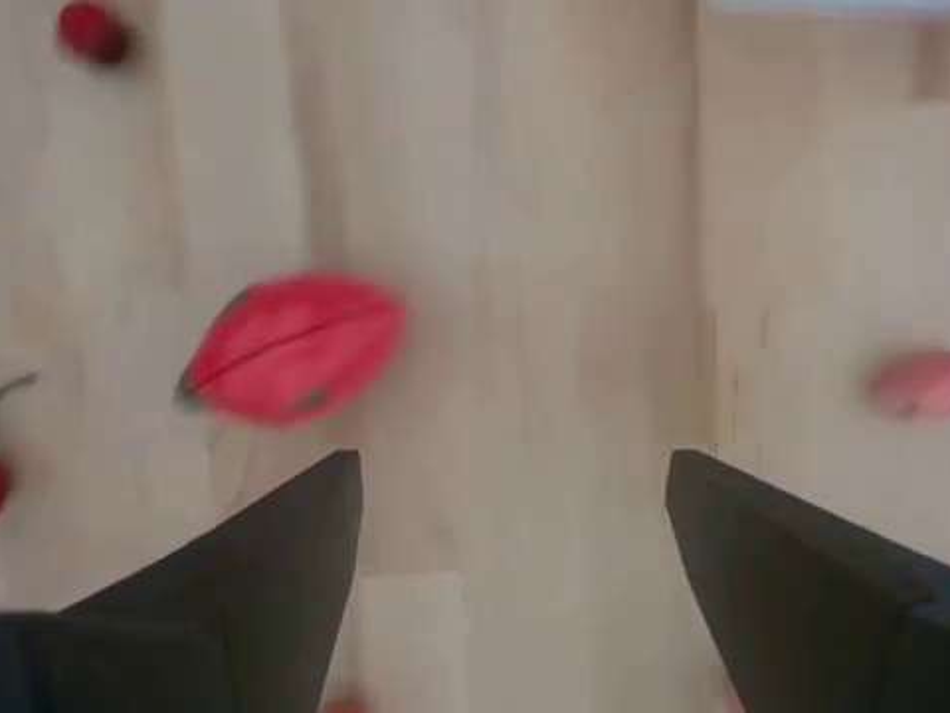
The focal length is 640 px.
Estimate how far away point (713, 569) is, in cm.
9.1
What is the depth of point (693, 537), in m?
0.10
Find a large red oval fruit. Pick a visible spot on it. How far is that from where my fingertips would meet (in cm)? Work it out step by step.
Where the fingertips would meet: at (525, 471), depth ≈ 10.9 cm
Large red oval fruit: at (299, 345), depth ≈ 19.0 cm
Ahead = object depth − fingertip depth = 19.0 − 10.9 = 8.1 cm
Right of the fingertips ≈ -5.9 cm
Down from the fingertips ≈ -2.3 cm
Distance = √(ahead² + right² + down²) = √(8.1² + (-5.9)² + (-2.3)²) = 10.3 cm
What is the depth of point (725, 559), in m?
0.09
